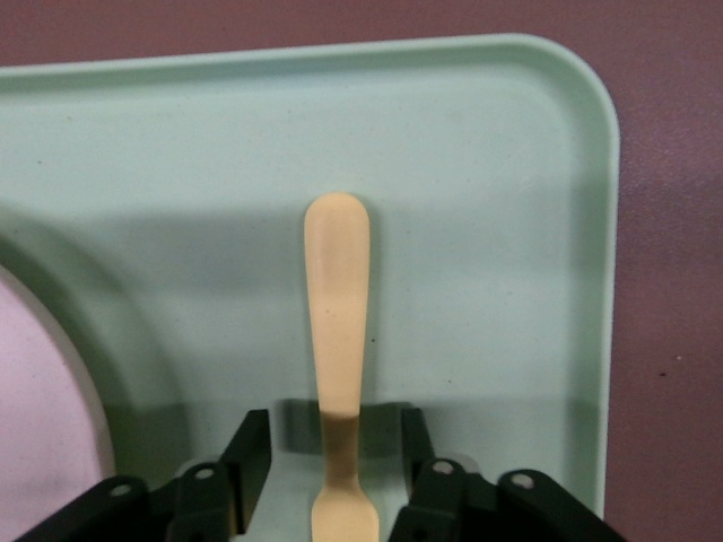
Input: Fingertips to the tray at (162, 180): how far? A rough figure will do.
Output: Roughly 11 cm
